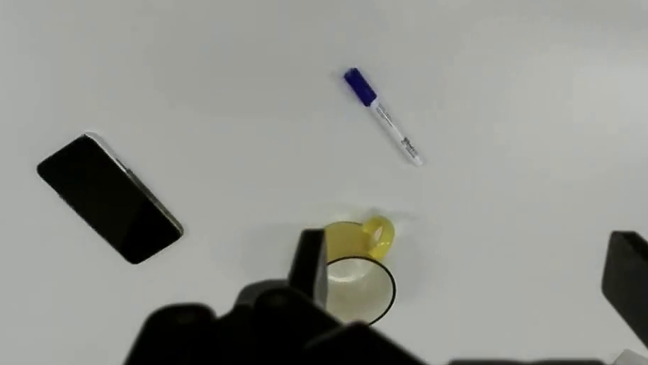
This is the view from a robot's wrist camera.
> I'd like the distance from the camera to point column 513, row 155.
Around 59 cm
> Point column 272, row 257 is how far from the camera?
Around 63 cm
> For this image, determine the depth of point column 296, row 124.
Around 56 cm
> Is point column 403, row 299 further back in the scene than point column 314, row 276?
Yes
